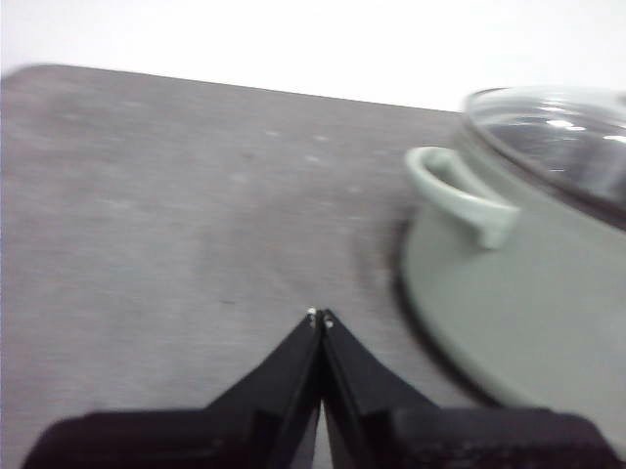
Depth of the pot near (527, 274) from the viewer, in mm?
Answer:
214 millimeters
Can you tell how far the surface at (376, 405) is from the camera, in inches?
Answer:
3.1 inches
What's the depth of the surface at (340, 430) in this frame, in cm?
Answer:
9.3 centimeters
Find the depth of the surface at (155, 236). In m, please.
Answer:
0.352 meters
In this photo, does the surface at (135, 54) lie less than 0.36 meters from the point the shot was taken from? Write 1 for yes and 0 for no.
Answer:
0
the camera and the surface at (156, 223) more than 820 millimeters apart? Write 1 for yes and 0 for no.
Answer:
0
